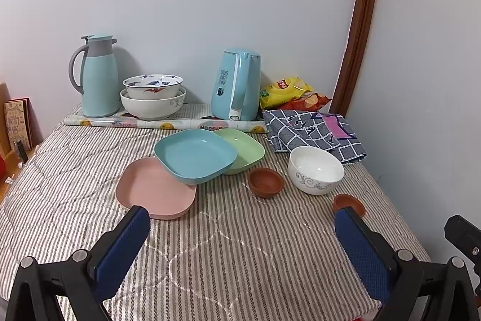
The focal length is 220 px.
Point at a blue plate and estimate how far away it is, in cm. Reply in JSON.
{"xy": [194, 155], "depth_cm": 42.9}
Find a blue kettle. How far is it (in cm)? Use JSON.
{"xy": [236, 85], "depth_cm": 52.8}
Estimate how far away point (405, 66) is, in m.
0.502
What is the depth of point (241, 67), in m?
0.521
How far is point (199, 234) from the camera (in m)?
0.320
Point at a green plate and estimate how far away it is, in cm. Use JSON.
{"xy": [243, 150], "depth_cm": 52.5}
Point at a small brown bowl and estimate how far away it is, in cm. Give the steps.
Position in the image: (267, 182)
Opposite edges: (247, 183), (284, 183)
Apparent span = 284 - 247 = 37 px
Real span ≈ 7.1 cm
Distance = focal length · real span / apparent span = 220 · 7.1 / 37 = 42.2 cm
